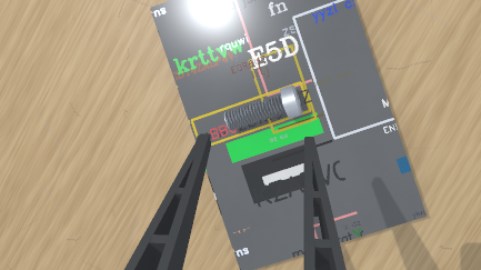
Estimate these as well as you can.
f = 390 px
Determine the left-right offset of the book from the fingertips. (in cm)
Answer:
right by 3.8
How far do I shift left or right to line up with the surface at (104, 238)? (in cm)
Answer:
left by 11.6
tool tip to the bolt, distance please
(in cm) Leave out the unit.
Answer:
8.0
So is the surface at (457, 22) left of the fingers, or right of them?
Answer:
right
